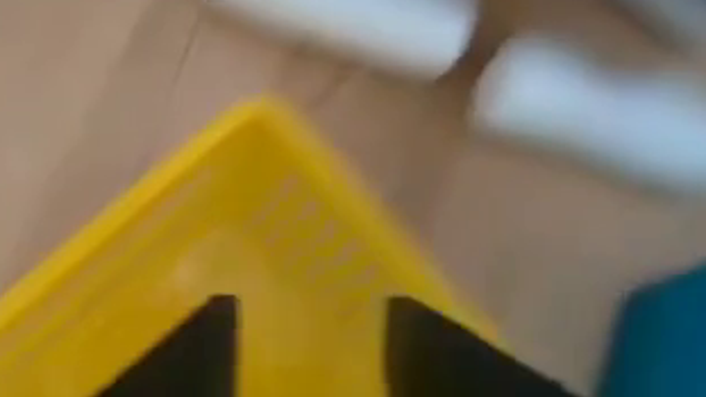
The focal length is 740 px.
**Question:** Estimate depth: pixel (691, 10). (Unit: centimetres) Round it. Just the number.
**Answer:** 25

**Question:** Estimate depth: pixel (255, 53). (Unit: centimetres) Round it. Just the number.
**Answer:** 22

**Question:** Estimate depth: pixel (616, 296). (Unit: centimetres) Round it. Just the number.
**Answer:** 24

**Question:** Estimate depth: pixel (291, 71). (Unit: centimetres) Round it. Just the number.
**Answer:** 23

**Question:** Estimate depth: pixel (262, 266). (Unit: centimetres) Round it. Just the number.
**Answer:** 21

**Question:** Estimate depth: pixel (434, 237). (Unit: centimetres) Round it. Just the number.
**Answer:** 23

